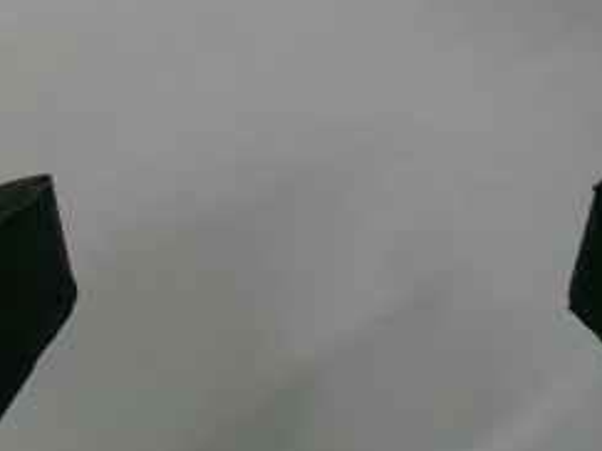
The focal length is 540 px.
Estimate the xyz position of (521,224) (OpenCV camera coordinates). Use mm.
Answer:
(73, 0, 181)

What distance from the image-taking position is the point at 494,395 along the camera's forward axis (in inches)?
5.91

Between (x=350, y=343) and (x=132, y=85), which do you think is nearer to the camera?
(x=350, y=343)

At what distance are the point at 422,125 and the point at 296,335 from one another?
0.10 metres

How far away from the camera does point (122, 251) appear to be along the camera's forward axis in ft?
0.58

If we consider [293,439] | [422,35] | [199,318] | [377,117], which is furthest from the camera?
[422,35]

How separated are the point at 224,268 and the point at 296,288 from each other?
0.080ft

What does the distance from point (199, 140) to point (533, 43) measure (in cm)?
14.5

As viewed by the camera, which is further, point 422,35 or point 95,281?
point 422,35

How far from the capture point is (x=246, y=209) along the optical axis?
0.19m

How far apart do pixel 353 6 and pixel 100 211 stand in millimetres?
146

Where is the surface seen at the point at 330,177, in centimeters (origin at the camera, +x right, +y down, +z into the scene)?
(1.0, -1.7, 19.3)

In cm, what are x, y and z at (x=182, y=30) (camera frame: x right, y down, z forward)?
(-5.3, -8.6, 24.0)

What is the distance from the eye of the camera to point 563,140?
0.659ft

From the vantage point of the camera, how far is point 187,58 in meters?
0.23

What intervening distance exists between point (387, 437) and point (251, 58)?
160 millimetres

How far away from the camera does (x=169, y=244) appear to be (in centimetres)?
17.9

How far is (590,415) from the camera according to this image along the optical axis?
0.15m

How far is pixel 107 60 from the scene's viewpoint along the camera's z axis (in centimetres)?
23.1

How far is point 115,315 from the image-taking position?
165 millimetres

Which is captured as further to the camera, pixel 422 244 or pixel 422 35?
pixel 422 35

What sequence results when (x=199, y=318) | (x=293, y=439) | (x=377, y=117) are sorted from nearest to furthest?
(x=293, y=439) < (x=199, y=318) < (x=377, y=117)

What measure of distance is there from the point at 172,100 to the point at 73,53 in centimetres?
5.6
